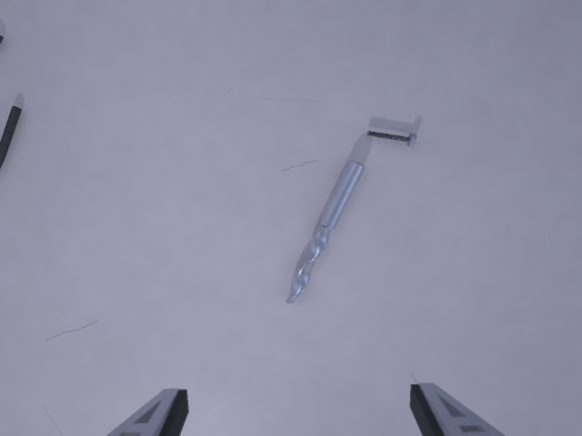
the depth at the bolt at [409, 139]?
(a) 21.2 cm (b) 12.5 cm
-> a
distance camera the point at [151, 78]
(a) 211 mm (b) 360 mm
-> a
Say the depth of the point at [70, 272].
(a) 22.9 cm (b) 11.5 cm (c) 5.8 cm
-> a
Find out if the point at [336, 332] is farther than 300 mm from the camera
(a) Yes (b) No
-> b
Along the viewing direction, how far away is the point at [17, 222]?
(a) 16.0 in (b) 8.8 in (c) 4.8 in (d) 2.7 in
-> b
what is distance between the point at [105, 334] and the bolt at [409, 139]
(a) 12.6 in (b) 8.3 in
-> b
